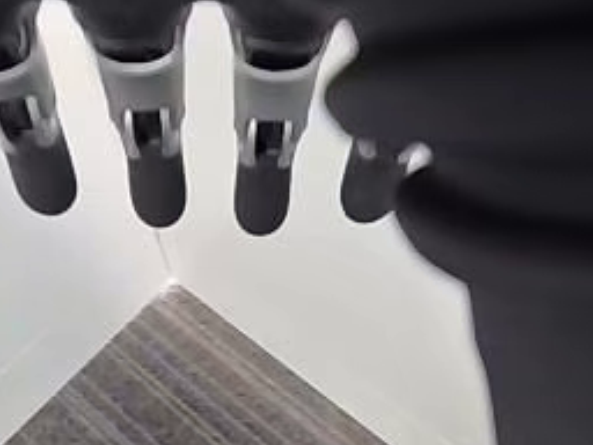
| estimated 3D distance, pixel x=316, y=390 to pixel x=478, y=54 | 65.2 centimetres |
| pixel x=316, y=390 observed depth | 68.8 centimetres |
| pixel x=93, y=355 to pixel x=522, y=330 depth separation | 64.3 centimetres |
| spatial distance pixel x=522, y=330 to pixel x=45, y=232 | 55.6 centimetres |
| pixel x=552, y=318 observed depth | 6.9 centimetres |
